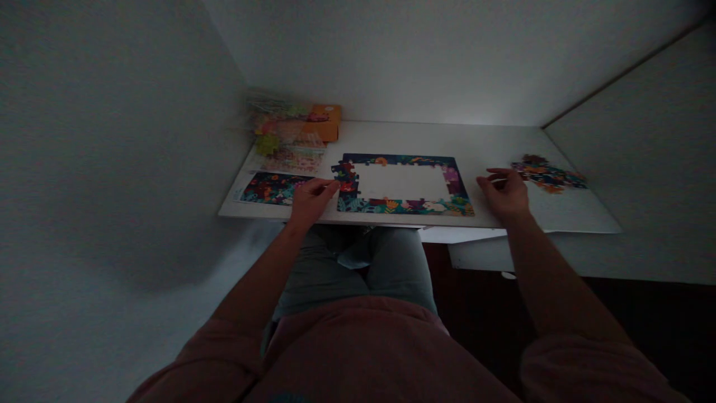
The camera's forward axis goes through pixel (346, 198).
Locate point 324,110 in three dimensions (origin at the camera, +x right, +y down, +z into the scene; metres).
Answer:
(-0.062, -0.329, 0.488)

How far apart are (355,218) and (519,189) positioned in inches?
13.78

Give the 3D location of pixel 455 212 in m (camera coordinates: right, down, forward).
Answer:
(0.247, 0.041, 0.391)

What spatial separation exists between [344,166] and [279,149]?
0.799ft

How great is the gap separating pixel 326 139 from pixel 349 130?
0.119 m

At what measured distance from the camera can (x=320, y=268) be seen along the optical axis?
47.8 cm

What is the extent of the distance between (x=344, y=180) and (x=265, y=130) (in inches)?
12.30

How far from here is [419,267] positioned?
1.544 feet

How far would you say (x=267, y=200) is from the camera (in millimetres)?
405

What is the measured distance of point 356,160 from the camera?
0.474 metres

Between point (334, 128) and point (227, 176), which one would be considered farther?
point (334, 128)

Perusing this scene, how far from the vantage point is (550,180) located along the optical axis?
43.4cm

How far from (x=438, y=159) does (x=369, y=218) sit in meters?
0.297

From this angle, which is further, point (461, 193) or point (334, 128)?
point (334, 128)

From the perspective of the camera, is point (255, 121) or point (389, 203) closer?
point (389, 203)

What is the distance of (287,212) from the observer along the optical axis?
0.397m

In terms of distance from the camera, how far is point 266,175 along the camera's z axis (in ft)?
1.455

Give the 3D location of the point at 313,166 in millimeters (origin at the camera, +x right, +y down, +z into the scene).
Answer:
(-89, -115, 455)

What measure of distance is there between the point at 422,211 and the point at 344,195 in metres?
0.183

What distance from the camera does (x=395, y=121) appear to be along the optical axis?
552 millimetres

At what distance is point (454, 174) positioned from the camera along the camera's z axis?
1.467 ft
